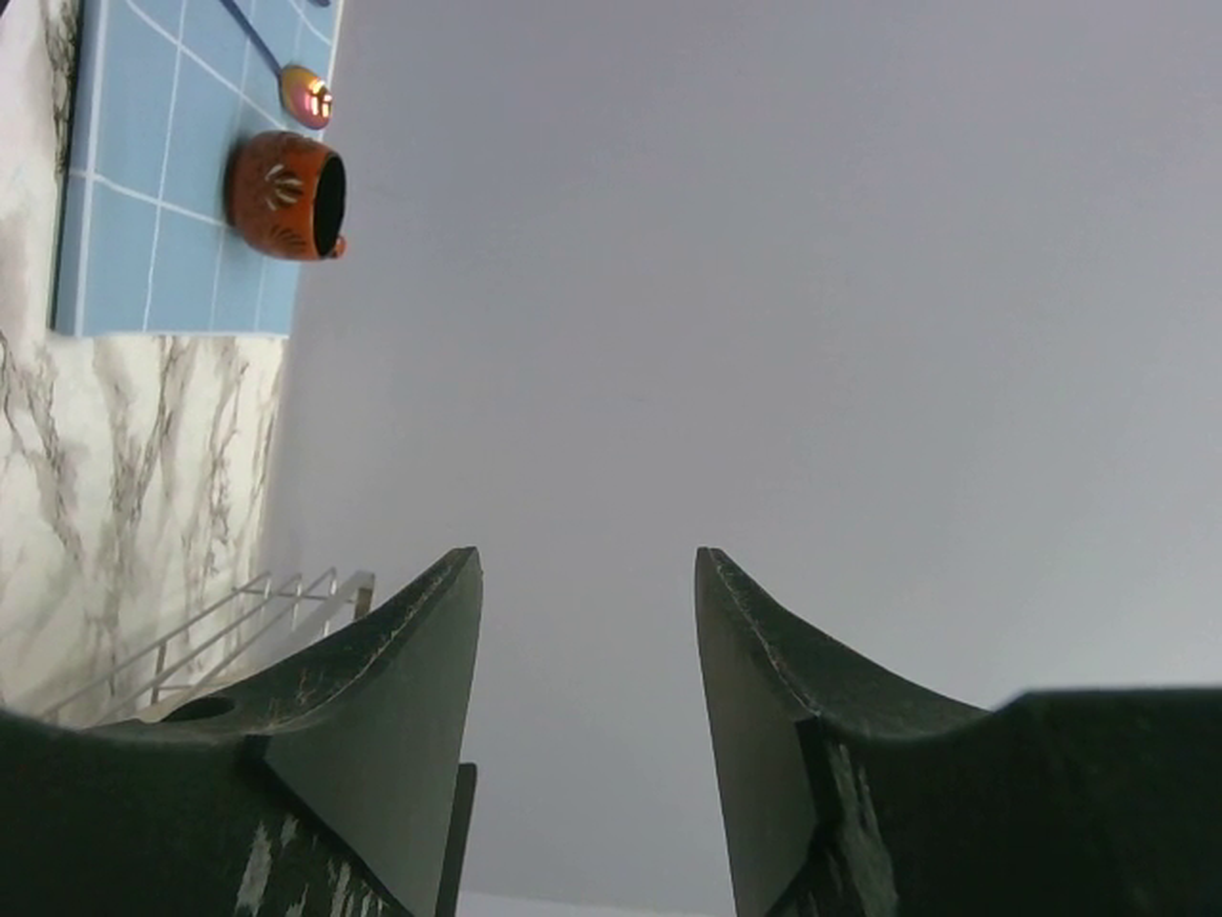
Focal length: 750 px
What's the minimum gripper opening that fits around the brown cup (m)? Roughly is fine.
0.08
